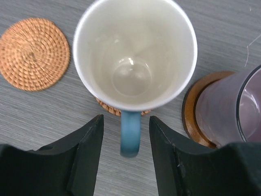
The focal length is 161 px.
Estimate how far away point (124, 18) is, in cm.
12.2
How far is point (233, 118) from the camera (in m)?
0.121
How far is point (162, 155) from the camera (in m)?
0.093
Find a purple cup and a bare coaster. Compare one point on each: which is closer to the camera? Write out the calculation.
Purple cup: at (228, 109), depth ≈ 12.7 cm
Bare coaster: at (34, 53), depth ≈ 21.0 cm
Depths: 12.7 < 21.0
Answer: purple cup
